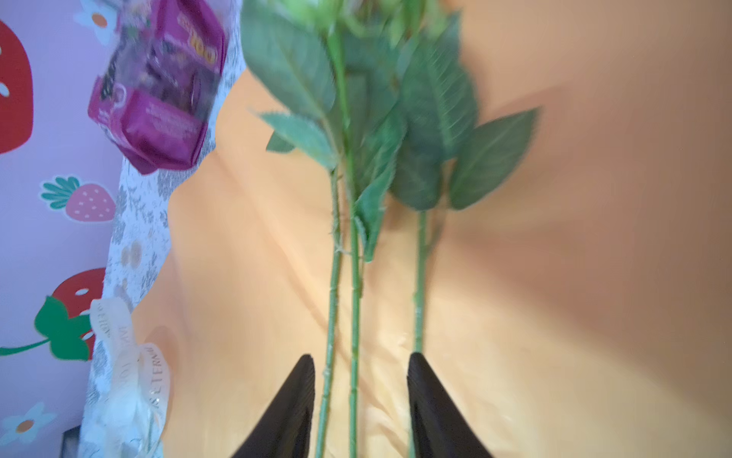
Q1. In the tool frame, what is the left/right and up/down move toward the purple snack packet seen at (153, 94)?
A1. 19.8 cm to the left, then 8.0 cm up.

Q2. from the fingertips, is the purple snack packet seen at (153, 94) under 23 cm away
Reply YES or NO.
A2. NO.

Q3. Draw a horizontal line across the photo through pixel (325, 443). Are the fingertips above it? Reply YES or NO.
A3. YES.

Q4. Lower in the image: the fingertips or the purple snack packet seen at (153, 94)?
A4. The fingertips.

